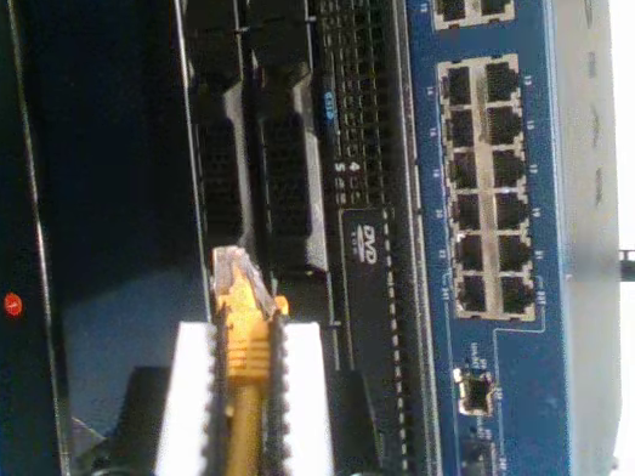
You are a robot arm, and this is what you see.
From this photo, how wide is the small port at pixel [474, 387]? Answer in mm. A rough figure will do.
12 millimetres.
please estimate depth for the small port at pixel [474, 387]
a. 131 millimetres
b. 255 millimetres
b
